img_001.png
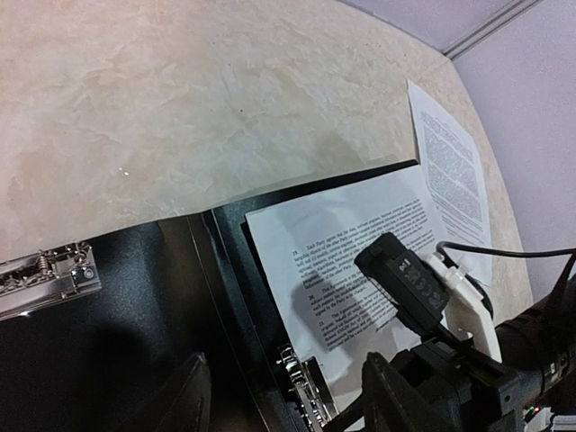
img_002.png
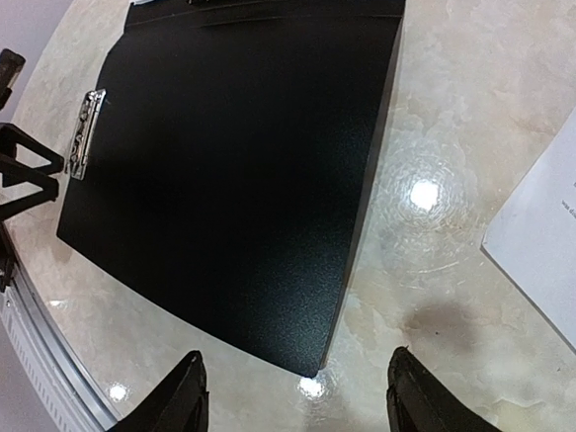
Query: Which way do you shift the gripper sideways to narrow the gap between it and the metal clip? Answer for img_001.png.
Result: left
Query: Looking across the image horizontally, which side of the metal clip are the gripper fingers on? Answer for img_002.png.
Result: right
